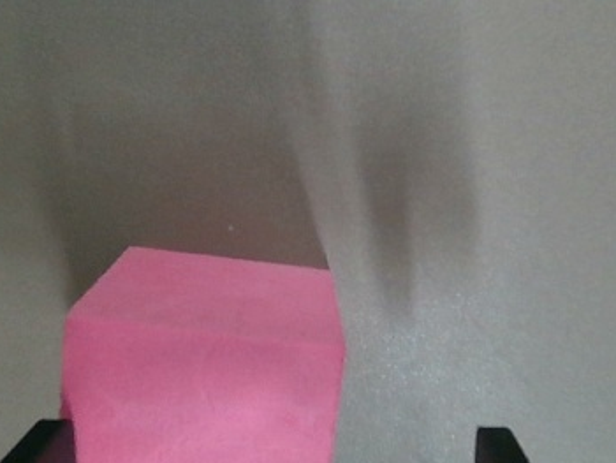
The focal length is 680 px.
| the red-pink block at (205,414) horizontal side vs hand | Left. |
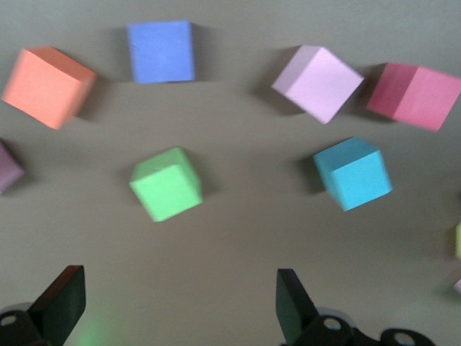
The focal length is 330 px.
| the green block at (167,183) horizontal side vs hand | Left. |
